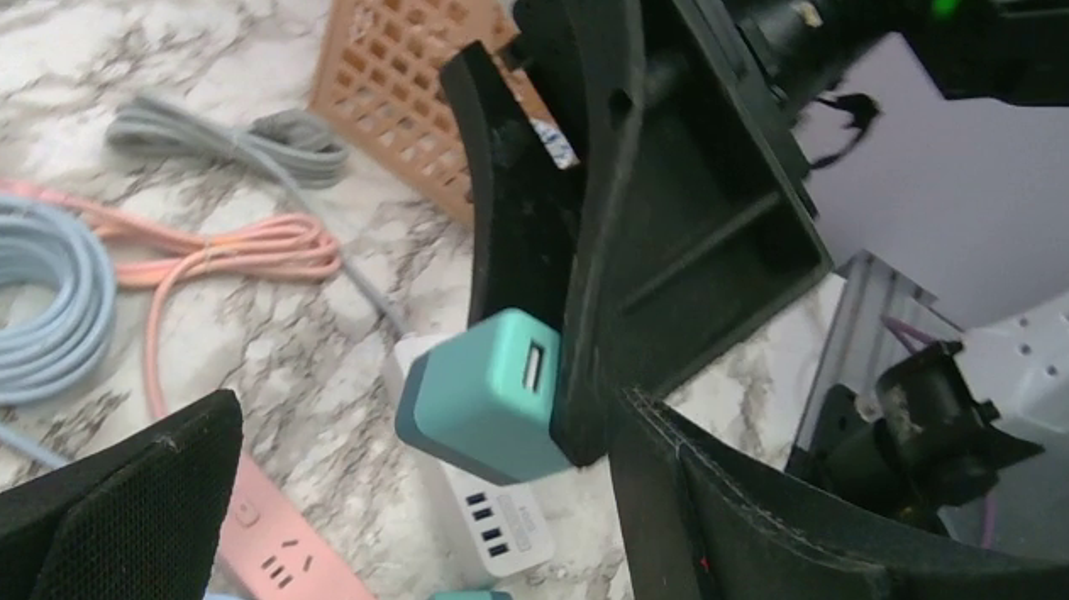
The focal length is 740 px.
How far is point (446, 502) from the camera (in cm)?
43.0
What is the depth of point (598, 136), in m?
0.174
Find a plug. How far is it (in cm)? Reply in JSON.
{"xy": [488, 399], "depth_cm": 16.3}
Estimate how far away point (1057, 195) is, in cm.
65.6
